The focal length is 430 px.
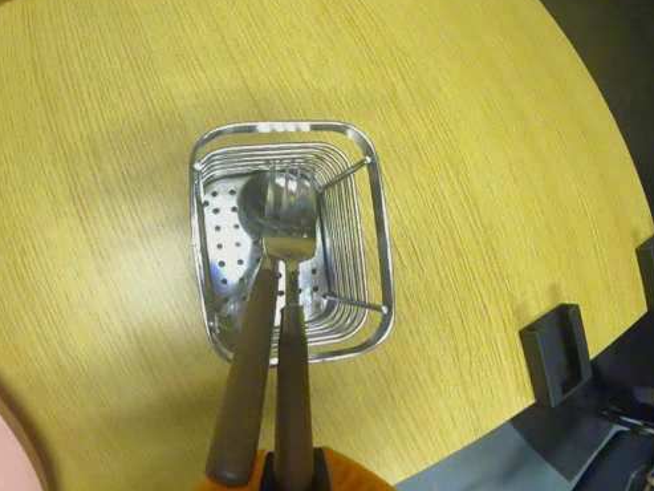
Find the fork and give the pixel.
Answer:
(292,323)

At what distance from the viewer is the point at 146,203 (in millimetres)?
245

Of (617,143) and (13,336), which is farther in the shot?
(617,143)

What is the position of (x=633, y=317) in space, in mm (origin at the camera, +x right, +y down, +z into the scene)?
(309, 73, 353)

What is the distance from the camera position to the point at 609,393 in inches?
42.19

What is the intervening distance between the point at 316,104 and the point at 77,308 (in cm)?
21.5

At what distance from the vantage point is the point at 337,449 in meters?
0.256

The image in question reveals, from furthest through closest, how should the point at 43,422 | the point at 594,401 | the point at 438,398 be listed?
the point at 594,401 > the point at 438,398 > the point at 43,422

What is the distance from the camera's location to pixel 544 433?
1.115 m

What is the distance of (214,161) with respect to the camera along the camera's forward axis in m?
0.239

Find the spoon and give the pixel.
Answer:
[248,376]

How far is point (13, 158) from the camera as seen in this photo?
0.735 ft

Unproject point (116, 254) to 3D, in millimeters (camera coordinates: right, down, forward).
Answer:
(-124, 4, 236)

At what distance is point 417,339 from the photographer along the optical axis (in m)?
0.281

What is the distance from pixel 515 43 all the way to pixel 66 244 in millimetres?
422

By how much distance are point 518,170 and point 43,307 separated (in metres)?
0.358

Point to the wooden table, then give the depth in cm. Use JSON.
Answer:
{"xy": [105, 124], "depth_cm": 24.4}

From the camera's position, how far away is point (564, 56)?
0.370m

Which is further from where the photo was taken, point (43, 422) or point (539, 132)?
point (539, 132)

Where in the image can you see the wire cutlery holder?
(370, 190)

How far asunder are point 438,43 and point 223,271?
0.899 feet
